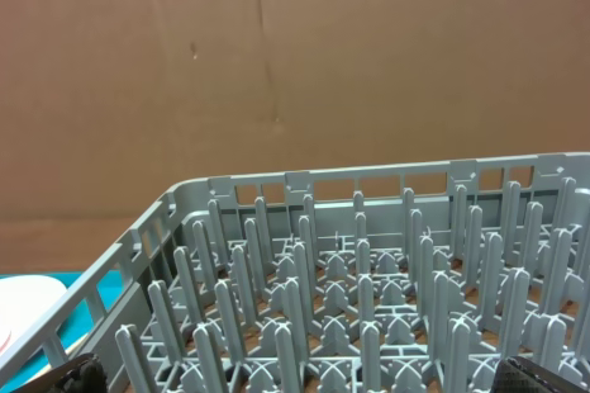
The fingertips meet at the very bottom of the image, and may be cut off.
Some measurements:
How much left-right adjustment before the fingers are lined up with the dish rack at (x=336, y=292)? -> Right 3.2 cm
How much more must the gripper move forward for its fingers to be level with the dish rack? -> 25.3 cm
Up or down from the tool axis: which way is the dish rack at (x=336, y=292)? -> Down
